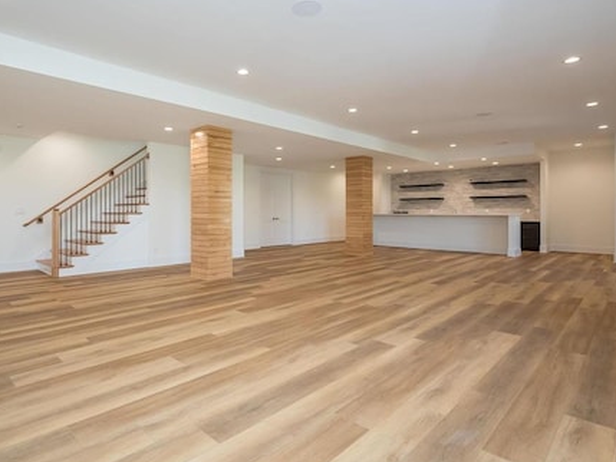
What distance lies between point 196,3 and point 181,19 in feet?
1.02

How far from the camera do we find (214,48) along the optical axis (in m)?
3.72

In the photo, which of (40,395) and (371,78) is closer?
(40,395)

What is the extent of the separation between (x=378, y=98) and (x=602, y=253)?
855 centimetres

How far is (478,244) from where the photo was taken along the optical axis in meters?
10.4

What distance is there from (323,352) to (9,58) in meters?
4.00

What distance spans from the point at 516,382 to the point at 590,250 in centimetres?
1009

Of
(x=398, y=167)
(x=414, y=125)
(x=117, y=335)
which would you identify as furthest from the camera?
(x=398, y=167)

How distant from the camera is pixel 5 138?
6506mm

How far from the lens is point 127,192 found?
8012mm

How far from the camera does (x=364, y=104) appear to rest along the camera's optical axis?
5943mm

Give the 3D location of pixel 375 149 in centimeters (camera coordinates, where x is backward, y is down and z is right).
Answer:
(-884, -189, 150)

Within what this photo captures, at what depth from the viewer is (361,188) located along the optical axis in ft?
32.3

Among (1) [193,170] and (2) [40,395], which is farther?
(1) [193,170]

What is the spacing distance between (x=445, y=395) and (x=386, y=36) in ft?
10.1

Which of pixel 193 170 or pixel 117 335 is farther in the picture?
pixel 193 170

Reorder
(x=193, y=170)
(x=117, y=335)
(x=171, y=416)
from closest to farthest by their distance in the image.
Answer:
(x=171, y=416) → (x=117, y=335) → (x=193, y=170)

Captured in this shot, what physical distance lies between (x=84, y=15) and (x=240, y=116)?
2.78 metres

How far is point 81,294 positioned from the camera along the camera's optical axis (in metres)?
4.94

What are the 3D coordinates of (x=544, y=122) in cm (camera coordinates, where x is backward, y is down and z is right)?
(-743, -204, 433)

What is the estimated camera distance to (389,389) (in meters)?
2.54

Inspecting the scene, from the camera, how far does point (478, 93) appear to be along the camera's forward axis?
5542 mm

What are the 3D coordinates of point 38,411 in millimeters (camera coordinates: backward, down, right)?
(-2089, 1029, -1555)
